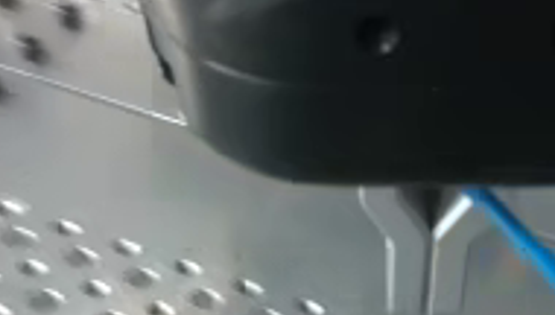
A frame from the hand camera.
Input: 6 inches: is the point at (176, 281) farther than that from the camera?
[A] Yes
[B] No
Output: A
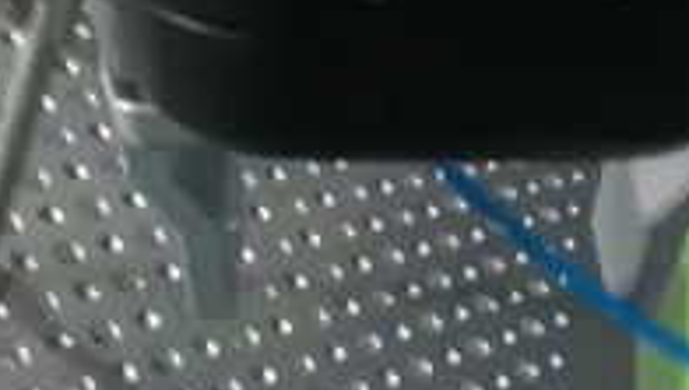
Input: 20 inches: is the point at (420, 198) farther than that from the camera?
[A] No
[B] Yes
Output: A
